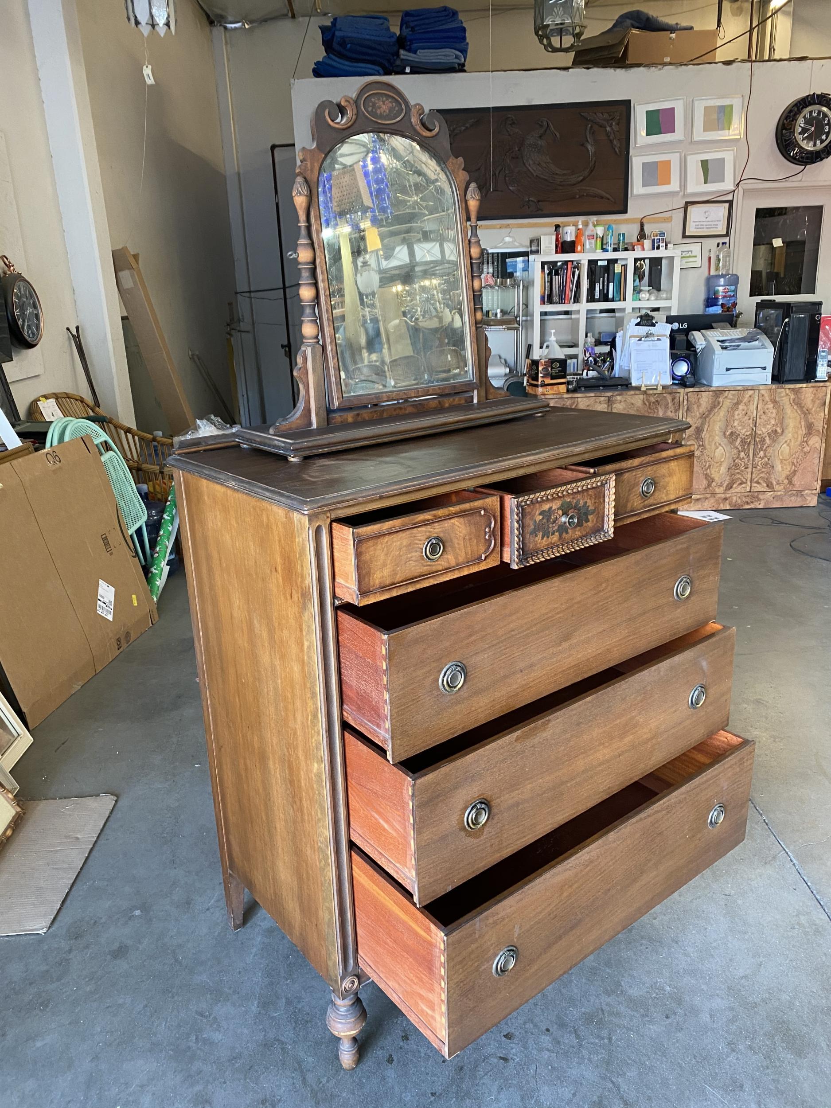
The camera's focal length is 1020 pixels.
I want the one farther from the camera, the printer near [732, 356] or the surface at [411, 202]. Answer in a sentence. It's the printer near [732, 356].
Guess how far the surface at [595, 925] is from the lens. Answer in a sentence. Its depth is about 228 cm.
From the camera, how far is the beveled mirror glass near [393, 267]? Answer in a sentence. It's 230 cm away.
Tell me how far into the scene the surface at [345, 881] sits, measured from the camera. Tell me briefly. Roughly 219 cm.
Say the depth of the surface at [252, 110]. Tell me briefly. Roughly 674 cm.
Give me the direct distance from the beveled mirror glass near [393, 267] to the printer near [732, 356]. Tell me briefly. Estimated: 286 cm.
